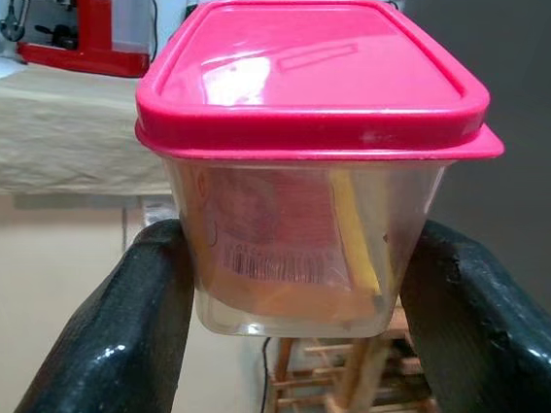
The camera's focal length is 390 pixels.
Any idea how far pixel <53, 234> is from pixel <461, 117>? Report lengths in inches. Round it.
approx. 25 inches
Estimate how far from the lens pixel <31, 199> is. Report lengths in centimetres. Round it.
approx. 55 centimetres
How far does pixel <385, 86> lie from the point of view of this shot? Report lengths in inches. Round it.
approx. 3 inches
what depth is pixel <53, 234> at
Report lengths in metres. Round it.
approx. 0.58 metres
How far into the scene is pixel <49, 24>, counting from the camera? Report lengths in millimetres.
approx. 904 millimetres
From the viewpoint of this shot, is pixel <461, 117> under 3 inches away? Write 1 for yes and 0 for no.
1
